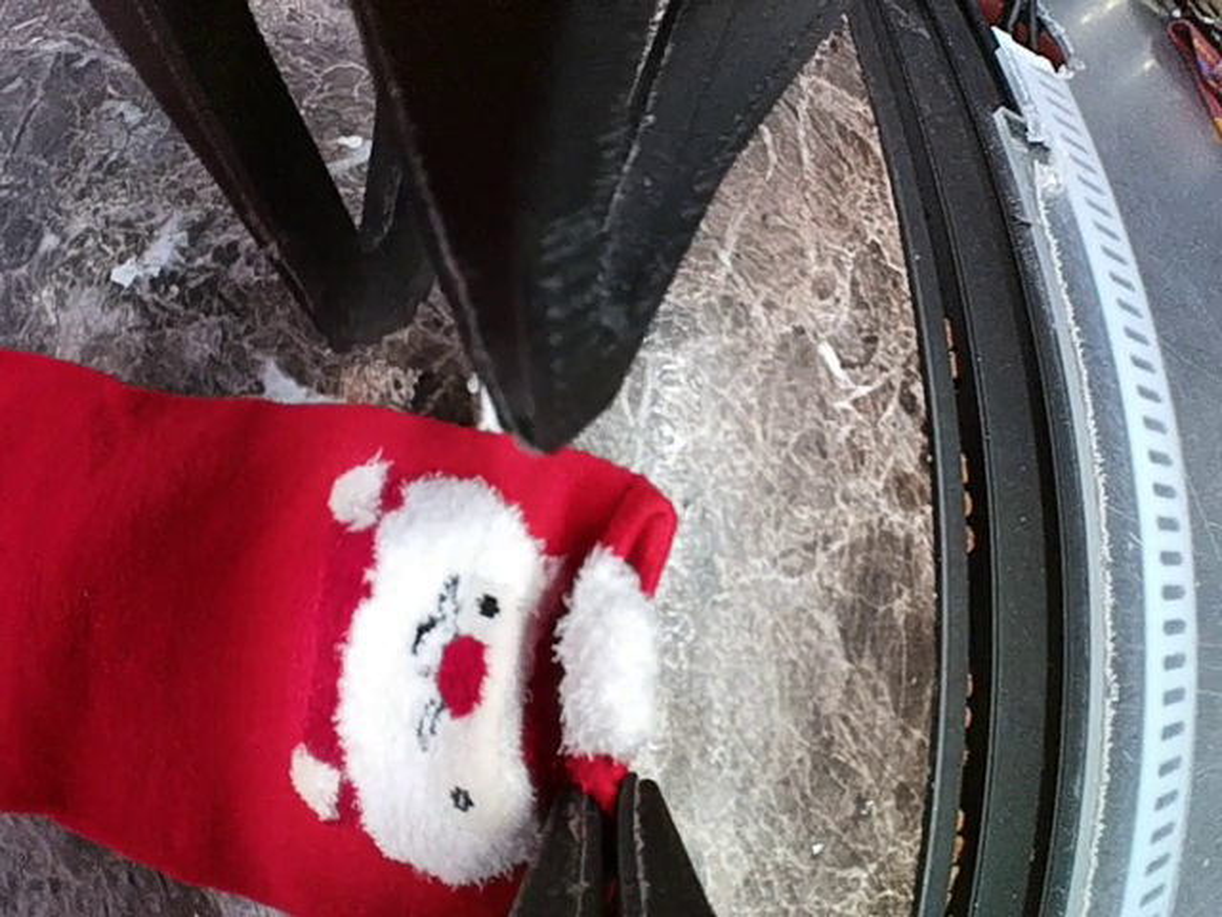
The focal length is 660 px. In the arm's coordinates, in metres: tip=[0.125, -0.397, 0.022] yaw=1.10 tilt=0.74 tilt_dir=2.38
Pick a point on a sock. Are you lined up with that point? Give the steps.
Sock: at (319, 644)
Spot straight below the gripper: (590, 786)
Gap right in the picture ≈ -0.044 m
Gap up in the picture ≈ 0.024 m
Picture right, in the arm's axes = (cos(yaw), sin(yaw)) = (cos(1.10), sin(1.10)) = (0.454, 0.891)
Picture up, in the arm's axes = (-sin(yaw), cos(yaw)) = (-0.891, 0.454)
Move = gap right · picture right + gap up · picture up = -0.044 · (0.454, 0.891) + 0.024 · (-0.891, 0.454) = (-0.041, -0.028) m
Target = tip + move = (0.125, -0.397) + (-0.041, -0.028) = (0.084, -0.425) m
Length of the move = √((-0.041)² + (-0.028)²) = 0.050 m
Lined up (within 0.02 m)? 0.050 ≥ 0.02, so no
